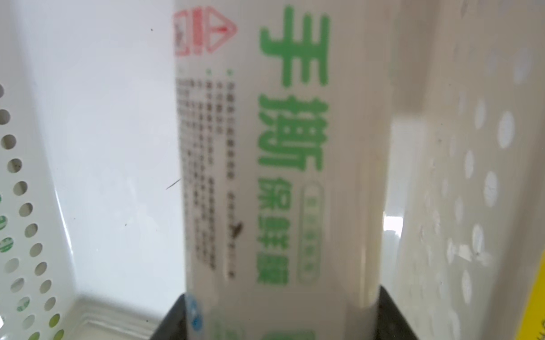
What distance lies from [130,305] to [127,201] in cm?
8.3

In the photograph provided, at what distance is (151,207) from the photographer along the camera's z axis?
0.197m

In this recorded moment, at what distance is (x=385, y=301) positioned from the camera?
0.087m

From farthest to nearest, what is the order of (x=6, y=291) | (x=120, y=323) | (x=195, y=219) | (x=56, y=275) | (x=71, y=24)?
1. (x=120, y=323)
2. (x=56, y=275)
3. (x=6, y=291)
4. (x=71, y=24)
5. (x=195, y=219)

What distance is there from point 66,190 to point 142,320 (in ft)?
0.347

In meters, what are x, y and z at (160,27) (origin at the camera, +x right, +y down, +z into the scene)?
(-0.059, -0.070, 0.153)

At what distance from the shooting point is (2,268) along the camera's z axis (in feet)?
0.597

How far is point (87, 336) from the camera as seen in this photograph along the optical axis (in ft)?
0.780

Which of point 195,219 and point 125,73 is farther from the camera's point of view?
point 125,73

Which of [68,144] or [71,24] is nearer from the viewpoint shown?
[71,24]

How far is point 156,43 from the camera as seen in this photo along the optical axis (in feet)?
0.514

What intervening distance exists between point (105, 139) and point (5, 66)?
6.2 cm

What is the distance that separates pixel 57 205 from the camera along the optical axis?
8.27 inches

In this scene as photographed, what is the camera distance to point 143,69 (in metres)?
0.164

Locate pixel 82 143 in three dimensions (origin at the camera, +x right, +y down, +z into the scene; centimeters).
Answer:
(-12.1, -1.6, 19.0)

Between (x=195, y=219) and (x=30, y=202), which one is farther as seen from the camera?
(x=30, y=202)

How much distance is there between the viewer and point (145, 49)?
15.9 cm

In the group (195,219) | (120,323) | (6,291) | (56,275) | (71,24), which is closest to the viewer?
(195,219)

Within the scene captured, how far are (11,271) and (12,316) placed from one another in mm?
28

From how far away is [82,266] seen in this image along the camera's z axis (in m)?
0.229

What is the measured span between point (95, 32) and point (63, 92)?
1.70 inches

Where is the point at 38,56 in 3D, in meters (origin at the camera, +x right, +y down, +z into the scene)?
(-0.139, -0.063, 0.172)

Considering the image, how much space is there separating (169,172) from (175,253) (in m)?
0.055
